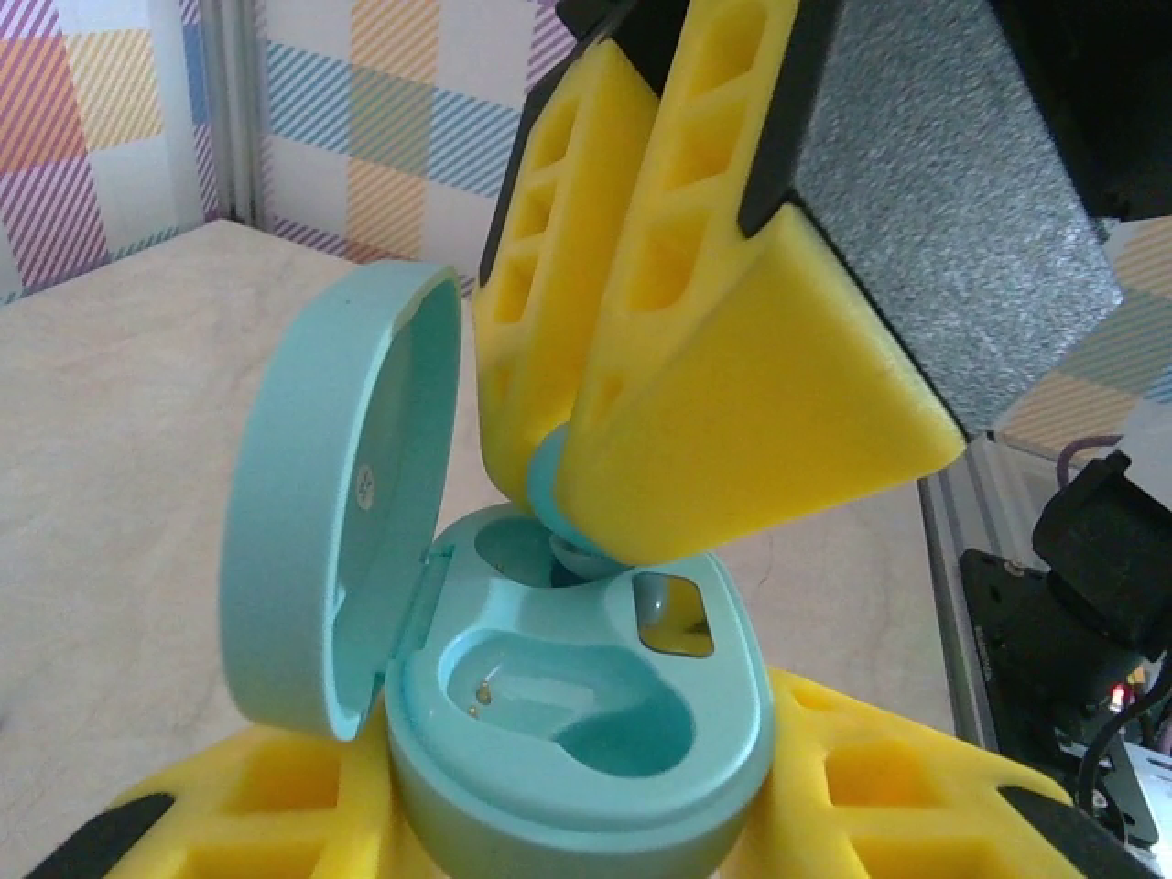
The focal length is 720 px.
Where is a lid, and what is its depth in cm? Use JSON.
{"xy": [348, 434], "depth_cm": 5.3}
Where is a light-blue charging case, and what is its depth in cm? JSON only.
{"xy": [396, 608], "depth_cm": 8.2}
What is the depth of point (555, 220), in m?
0.09
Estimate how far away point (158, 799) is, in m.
0.06
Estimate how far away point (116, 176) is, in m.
0.63
